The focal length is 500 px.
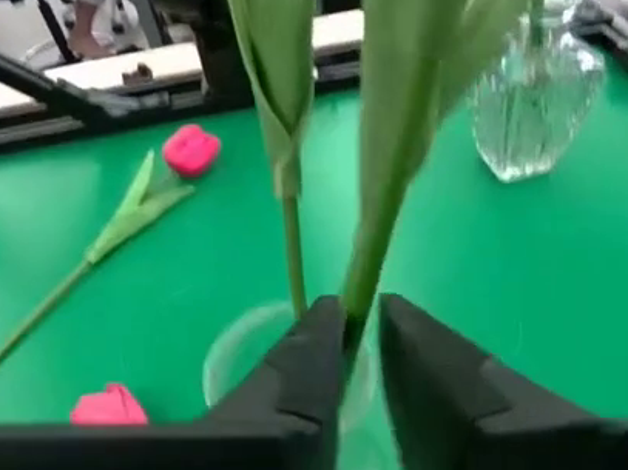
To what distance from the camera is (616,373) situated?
0.271 metres

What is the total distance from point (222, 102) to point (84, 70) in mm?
232

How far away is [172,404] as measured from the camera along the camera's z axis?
289mm

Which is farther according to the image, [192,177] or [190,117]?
[190,117]

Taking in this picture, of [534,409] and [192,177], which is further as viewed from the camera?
[192,177]

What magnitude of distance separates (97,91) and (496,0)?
0.492m

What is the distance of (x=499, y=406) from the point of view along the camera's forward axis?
0.062 meters

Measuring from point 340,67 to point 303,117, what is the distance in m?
0.424

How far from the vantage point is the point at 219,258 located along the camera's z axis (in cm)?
36.8

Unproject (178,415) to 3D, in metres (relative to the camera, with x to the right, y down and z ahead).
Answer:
(-0.078, 0.104, 0.284)

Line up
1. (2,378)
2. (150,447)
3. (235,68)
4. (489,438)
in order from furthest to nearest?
(235,68)
(2,378)
(489,438)
(150,447)

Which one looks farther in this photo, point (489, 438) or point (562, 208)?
point (562, 208)

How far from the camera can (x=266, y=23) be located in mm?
103

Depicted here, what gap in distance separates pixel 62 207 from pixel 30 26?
3162mm

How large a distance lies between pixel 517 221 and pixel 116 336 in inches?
11.34

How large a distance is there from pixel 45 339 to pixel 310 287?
0.185m

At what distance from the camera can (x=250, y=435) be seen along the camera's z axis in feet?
0.113

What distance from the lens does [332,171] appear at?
42.3 cm

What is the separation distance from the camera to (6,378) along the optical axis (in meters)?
0.317

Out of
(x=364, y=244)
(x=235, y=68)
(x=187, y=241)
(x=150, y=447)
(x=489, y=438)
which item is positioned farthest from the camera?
(x=235, y=68)

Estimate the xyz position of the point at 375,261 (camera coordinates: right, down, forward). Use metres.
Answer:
(0.013, 0.005, 0.104)

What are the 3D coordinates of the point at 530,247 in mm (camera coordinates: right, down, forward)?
(145, 8, 339)

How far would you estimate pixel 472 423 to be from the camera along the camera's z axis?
0.194 ft
